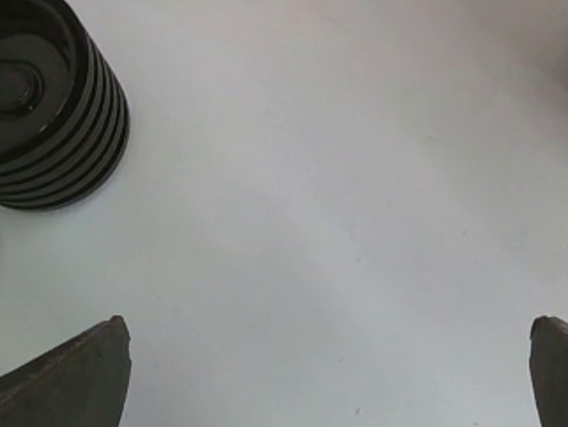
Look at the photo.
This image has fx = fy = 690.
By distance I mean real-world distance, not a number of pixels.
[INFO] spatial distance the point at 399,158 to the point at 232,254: 0.10 m
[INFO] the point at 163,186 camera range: 0.36 m
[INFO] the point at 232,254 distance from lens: 0.35 m
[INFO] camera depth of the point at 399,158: 0.35 m
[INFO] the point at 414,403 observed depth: 0.32 m
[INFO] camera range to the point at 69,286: 0.35 m
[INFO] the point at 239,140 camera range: 0.36 m
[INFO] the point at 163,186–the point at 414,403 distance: 0.16 m
